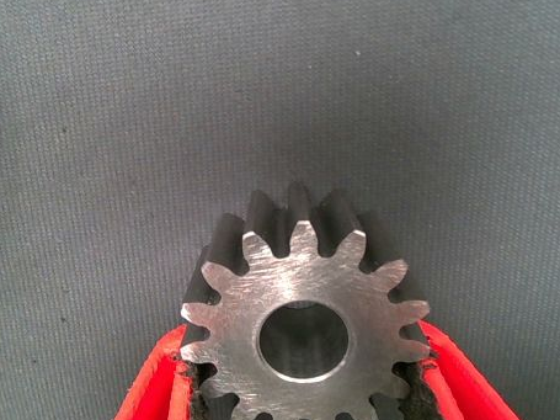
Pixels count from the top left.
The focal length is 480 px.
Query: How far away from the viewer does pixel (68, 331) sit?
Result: 107 millimeters
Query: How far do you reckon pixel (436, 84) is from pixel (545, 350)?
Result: 65 millimeters
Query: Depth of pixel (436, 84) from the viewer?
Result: 92 millimeters
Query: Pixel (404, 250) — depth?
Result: 101 millimeters
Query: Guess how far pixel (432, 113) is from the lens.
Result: 93 millimeters
